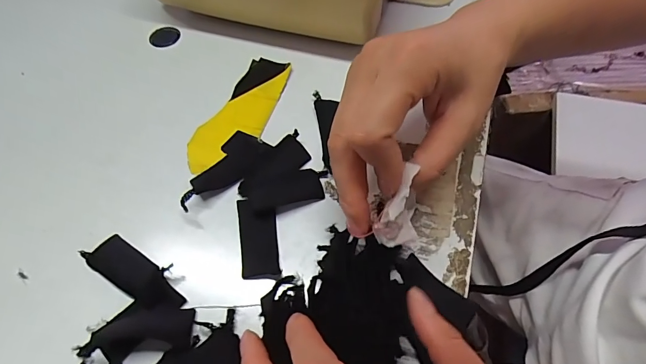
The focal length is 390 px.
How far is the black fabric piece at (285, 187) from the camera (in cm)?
24.1
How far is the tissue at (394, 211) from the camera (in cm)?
19.0
